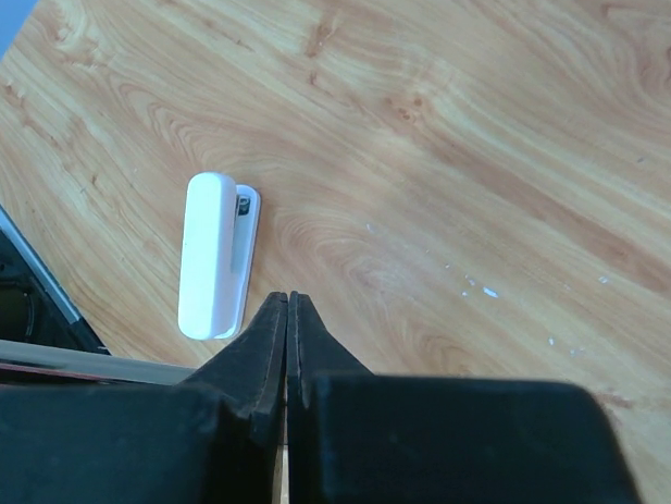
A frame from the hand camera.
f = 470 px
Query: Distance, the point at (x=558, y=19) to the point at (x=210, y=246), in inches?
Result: 9.6 in
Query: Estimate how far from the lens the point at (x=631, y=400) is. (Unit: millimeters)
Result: 240 mm
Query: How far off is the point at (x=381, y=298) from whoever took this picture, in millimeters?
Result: 287 mm
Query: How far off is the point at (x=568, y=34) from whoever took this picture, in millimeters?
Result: 278 mm
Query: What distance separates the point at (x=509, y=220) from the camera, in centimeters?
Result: 27.1 cm
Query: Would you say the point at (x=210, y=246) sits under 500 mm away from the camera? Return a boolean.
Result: True
